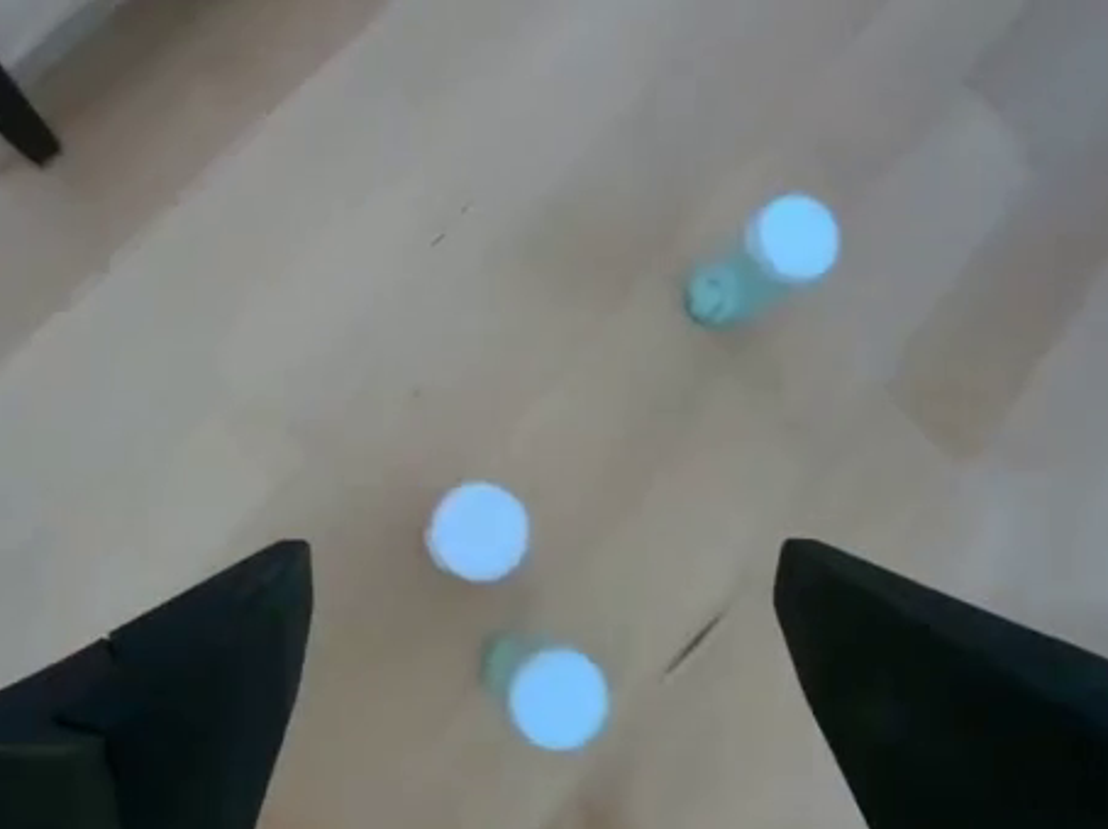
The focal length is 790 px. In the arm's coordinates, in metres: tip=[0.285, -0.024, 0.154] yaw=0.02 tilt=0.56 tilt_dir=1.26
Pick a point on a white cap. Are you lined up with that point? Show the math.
White cap: at (479, 527)
Where the gripper would land: (406, 587)
Gap right in the image ~ 0.012 m
Gap up in the image ~ 0.016 m
Image right, in the arm's axes = (cos(yaw), sin(yaw)) = (cos(0.02), sin(0.02)) = (1.000, 0.020)
Image up, in the arm's axes = (-sin(yaw), cos(yaw)) = (-0.020, 1.000)
Move = gap right * image right + gap up * image up = 0.012 * (1.000, 0.020) + 0.016 * (-0.020, 1.000) = (0.012, 0.016) m
New position = tip + move = (0.285, -0.024) + (0.012, 0.016) = (0.297, -0.008) m
Length of the move = sqrt(0.012**2 + 0.016**2) = 0.02000 m
Lined up (within 0.02 m)? 0.02000 >= 0.02, so no
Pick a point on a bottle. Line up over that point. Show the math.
Bottle: at (789, 247)
Where the gripper would land: (406, 587)
Gap right in the image ~ 0.106 m
Gap up in the image ~ 0.100 m
Image right, in the arm's axes = (cos(yaw), sin(yaw)) = (cos(0.02), sin(0.02)) = (1.000, 0.020)
Image up, in the arm's axes = (-sin(yaw), cos(yaw)) = (-0.020, 1.000)
Move = gap right * image right + gap up * image up = 0.106 * (1.000, 0.020) + 0.100 * (-0.020, 1.000) = (0.104, 0.102) m
New position = tip + move = (0.285, -0.024) + (0.104, 0.102) = (0.389, 0.078) m
Length of the move = sqrt(0.104**2 + 0.102**2) = 0.146 m
Lined up to begin with (within 0.02 m)? 0.146 >= 0.02, so no
